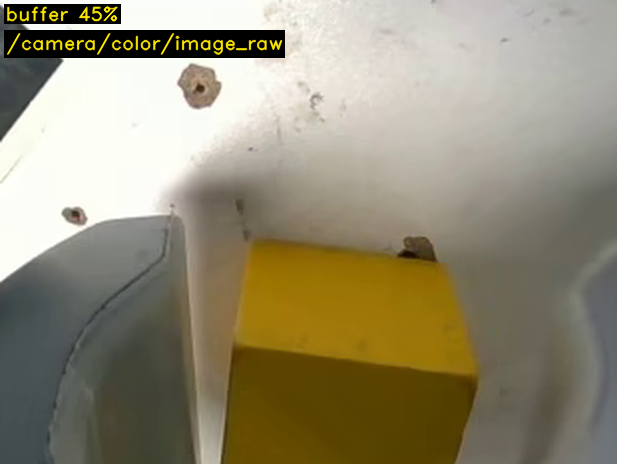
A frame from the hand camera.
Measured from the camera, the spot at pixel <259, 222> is 161 millimeters away.
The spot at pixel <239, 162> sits 155 millimeters from the camera.
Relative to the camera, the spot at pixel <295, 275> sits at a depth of 150 millimeters.
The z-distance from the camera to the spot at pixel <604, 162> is 156 millimeters.
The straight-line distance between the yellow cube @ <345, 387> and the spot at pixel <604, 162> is 67 millimeters.
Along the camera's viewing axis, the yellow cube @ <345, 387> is 126 millimeters out.
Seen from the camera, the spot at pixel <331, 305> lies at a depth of 142 millimeters.
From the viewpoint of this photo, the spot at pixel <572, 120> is 152 millimeters away.
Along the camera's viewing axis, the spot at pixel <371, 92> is 150 millimeters out.
